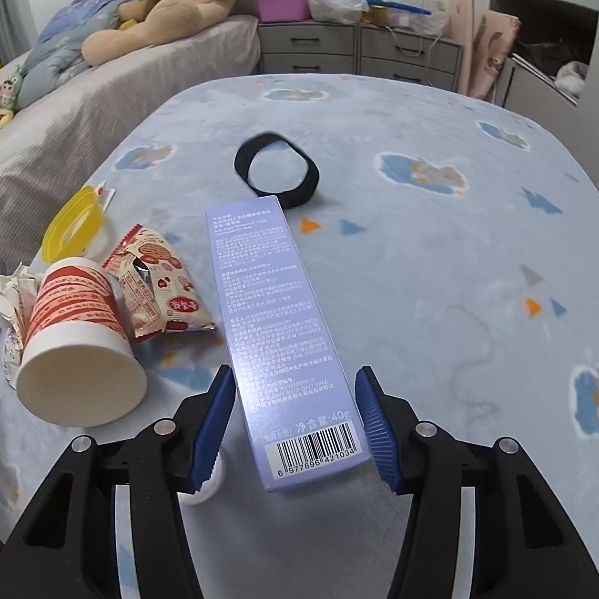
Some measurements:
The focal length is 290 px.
**Before I pick it up, is the tall lavender cardboard box near 301,417 wider than 60 mm? Answer in JSON.**
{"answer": false}

**Which of these two is further from the camera: the red snack wrapper near 161,299, the red-and-white paper cup near 79,376? Answer in JSON.**
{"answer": "red snack wrapper"}

**I'd like the distance from the camera to the tall lavender cardboard box near 301,417. Answer in mm. Answer in JSON.**
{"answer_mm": 98}

